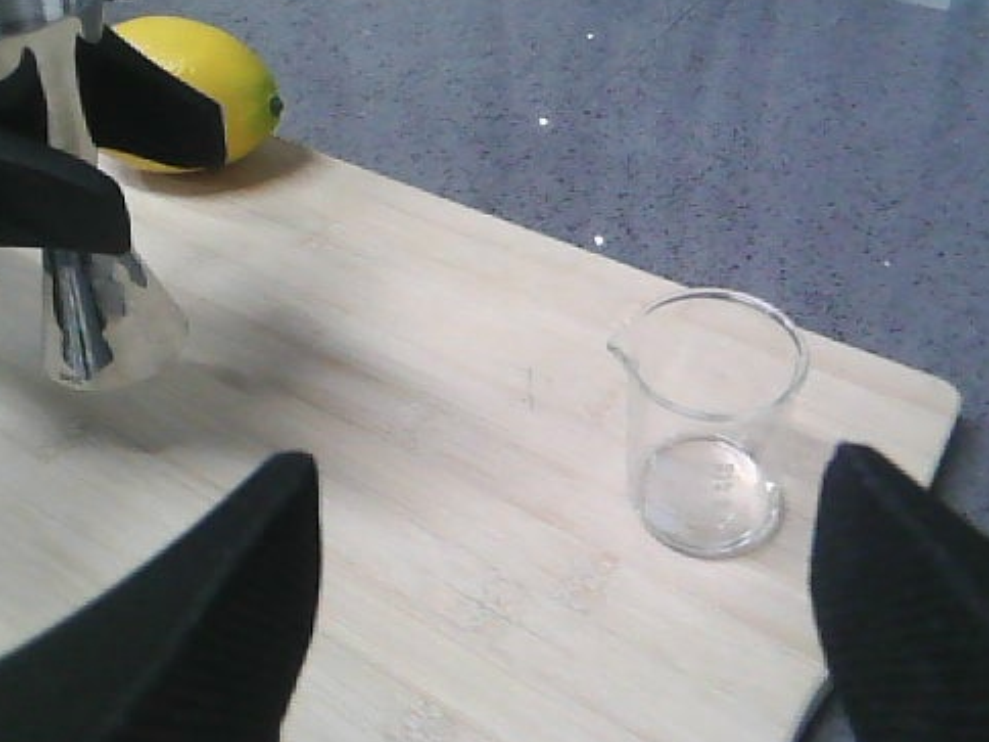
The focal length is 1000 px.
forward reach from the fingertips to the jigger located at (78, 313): 16.3 cm
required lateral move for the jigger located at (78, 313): Left
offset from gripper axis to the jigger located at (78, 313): Left: 14.1 cm, down: 4.7 cm
